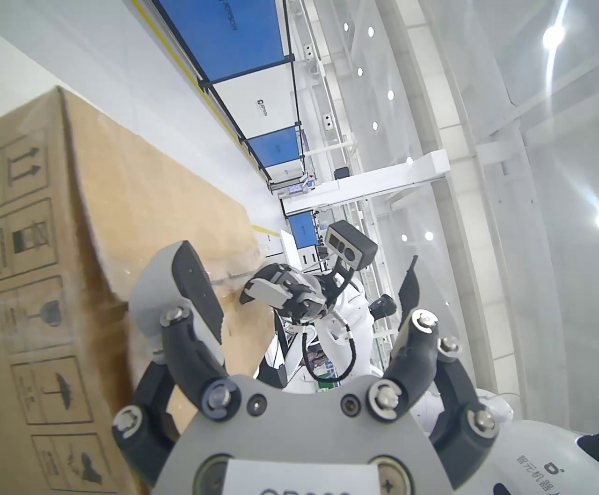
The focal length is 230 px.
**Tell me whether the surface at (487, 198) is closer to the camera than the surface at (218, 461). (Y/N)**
N.

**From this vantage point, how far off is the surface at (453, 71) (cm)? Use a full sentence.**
In camera coordinates, the surface at (453, 71) has a depth of 434 cm.

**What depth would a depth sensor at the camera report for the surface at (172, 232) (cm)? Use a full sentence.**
Measured from the camera, the surface at (172, 232) is 16 cm away.

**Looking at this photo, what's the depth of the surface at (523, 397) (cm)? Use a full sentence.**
In this image, the depth of the surface at (523, 397) is roughly 450 cm.

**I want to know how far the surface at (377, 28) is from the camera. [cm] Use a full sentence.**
Along the camera's viewing axis, the surface at (377, 28) is 501 cm out.

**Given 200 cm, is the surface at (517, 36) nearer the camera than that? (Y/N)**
N.

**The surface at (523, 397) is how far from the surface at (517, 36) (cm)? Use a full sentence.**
The surface at (523, 397) lies at a distance from the surface at (517, 36) of about 708 cm.

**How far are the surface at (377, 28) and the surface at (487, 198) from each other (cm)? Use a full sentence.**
The distance from the surface at (377, 28) to the surface at (487, 198) is 471 cm.

